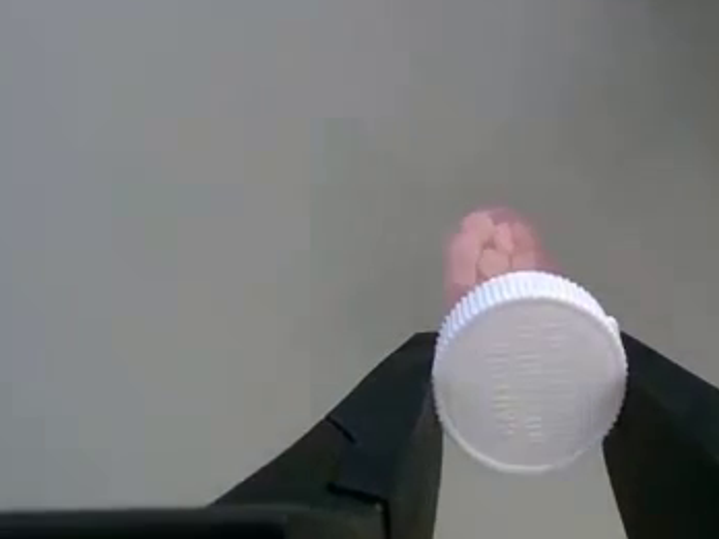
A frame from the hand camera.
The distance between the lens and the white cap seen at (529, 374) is 7.4 cm.
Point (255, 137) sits 17.4 cm from the camera.
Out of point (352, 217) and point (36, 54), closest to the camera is point (352, 217).
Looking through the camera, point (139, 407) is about 19.4 cm away.
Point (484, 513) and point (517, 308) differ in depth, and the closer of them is point (517, 308).
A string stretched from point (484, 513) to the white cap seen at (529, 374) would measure 10.3 cm.
